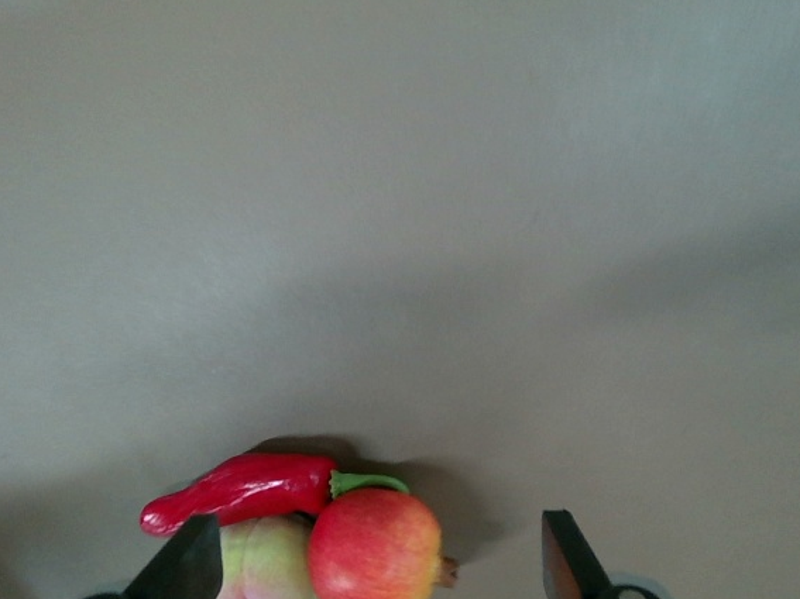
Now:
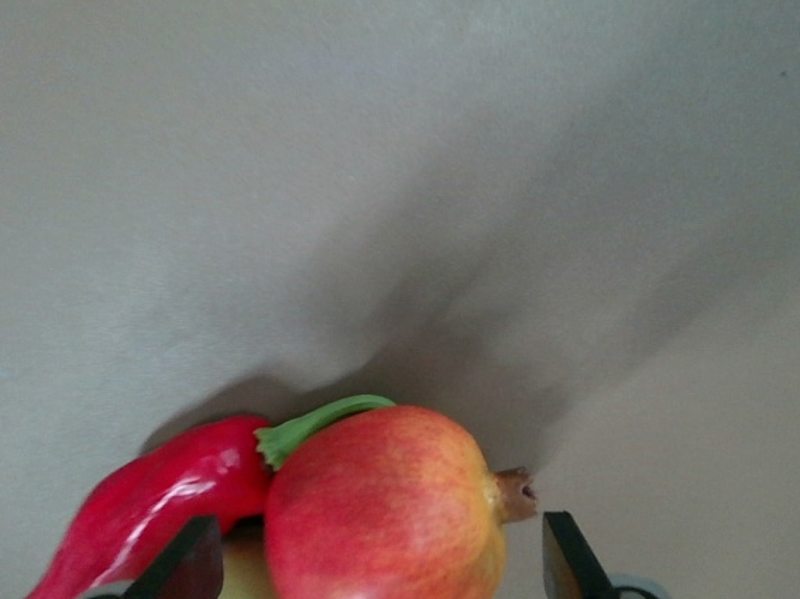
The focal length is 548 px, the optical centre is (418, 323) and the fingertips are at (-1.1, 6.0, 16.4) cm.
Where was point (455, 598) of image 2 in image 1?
out of view
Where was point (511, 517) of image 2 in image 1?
[440, 583]
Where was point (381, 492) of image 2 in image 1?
[384, 541]
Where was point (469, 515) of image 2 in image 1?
[420, 572]
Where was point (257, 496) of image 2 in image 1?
[318, 507]
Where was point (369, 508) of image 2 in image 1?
[375, 546]
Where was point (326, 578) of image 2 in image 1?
[340, 568]
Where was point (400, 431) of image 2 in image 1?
[405, 514]
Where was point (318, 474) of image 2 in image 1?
[358, 516]
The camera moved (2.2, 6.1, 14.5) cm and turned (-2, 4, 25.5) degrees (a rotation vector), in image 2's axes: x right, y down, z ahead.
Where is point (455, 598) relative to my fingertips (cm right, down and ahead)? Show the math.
In image 1: out of view, so can't triangulate
Depth ≈ 15.2 cm
Right of the camera = (x − centre x) × depth / focal length = (455 − 418) × 15.2 / 548 = 1.0 cm
Down from the camera = (y − centre y) × depth / focal length = (598 − 323) × 15.2 / 548 = 7.6 cm
Offset = (right, down, depth) − fingertips = (1.0, 7.6, 15.2) − (-1.1, 6.0, 16.4) = (2.1, 1.6, -1.2) cm
Between the fingers? maybe
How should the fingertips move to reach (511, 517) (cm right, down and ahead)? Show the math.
In image 1: (440, 583)
Lens distortion: small, but the point shifts too little to triangulate reliably
Depth ≈ 17.1 cm
Right of the camera = (x − centre x) × depth / focal length = (511 − 418) × 17.1 / 548 = 2.9 cm
Down from the camera = (y − centre y) × depth / focal length = (517 − 323) × 17.1 / 548 = 6.1 cm
Offset = (right, down, depth) − fingertips = (2.9, 6.1, 17.1) − (-1.1, 6.0, 16.4) = (4.0, 0.1, 0.7) cm
Between the fingers? maybe
